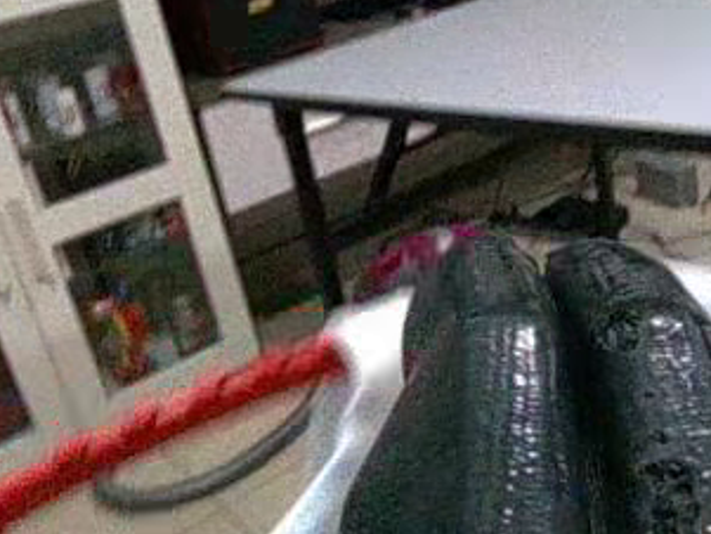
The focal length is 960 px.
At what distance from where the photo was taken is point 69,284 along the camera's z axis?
164.7cm

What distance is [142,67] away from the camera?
160.9 centimetres

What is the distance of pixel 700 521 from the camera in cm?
5.8

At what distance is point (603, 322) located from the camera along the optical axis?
72mm

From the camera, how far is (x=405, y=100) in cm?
88.8

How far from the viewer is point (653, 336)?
0.070 metres
